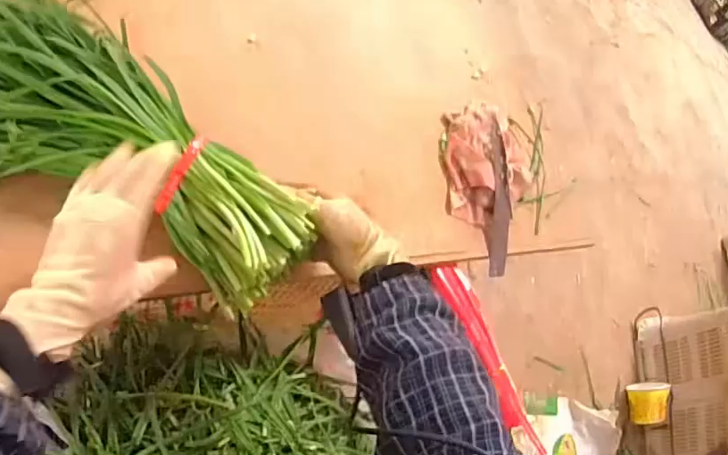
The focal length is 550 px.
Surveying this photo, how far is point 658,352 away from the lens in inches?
57.39

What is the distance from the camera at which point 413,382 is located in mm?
408

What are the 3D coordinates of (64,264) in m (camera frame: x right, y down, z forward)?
(-0.201, 0.022, 0.331)

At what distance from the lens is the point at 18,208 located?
465mm

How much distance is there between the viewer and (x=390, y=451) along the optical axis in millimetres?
405

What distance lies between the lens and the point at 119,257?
13.90 inches

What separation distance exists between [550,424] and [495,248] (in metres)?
0.708

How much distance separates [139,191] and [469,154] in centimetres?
48.9

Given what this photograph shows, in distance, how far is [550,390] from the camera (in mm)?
1255

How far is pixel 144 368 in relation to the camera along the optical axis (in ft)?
2.088

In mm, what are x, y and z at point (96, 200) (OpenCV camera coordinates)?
(-191, -23, 362)

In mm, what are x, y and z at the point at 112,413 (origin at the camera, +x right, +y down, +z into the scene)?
(-301, 227, 589)

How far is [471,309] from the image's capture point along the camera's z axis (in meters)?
0.700

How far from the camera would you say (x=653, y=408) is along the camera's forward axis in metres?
1.332
